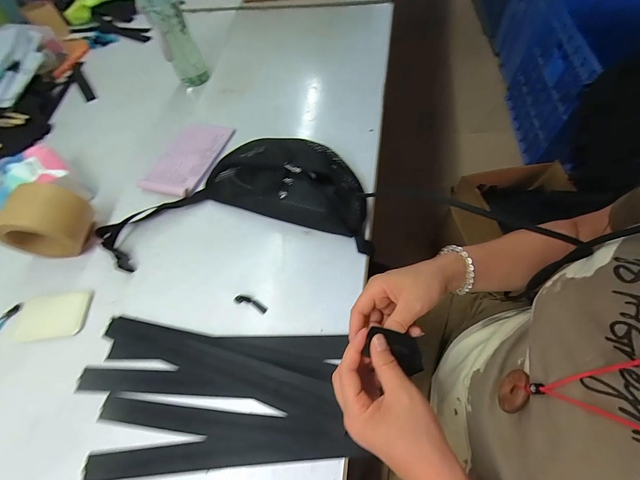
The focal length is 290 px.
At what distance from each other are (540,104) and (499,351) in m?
1.521

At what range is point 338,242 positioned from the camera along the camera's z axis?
450 mm

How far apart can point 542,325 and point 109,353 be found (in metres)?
0.507

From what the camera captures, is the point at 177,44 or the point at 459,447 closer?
the point at 459,447

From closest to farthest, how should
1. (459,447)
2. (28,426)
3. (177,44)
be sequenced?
(459,447) → (28,426) → (177,44)

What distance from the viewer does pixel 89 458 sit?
337 mm

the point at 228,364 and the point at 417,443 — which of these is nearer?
the point at 417,443

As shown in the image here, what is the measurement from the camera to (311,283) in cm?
43.3

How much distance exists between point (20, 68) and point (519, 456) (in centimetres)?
112.0

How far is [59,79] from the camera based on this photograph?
2.448 feet

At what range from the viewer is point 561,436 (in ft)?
0.647

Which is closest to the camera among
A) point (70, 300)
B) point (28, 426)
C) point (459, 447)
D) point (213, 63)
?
point (459, 447)

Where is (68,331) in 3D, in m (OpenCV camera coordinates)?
(-0.359, 0.131, 0.410)

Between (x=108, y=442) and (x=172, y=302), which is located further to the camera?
(x=172, y=302)

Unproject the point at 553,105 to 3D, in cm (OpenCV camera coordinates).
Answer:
(107.7, -62.0, 132.9)

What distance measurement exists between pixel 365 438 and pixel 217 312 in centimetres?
26.0

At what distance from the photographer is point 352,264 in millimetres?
433

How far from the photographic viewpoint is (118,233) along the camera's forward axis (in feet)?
1.591

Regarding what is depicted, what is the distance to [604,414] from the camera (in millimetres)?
178

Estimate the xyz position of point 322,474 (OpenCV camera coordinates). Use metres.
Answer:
(0.002, 0.255, 0.312)

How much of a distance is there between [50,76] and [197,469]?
941 millimetres

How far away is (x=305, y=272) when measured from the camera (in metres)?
0.443

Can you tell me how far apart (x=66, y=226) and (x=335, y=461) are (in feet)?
1.623
